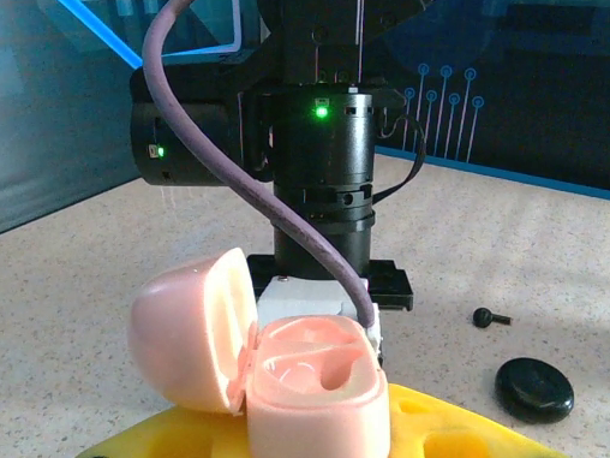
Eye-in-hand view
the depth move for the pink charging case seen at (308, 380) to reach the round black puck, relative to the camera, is farther
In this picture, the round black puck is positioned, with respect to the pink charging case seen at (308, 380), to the right.
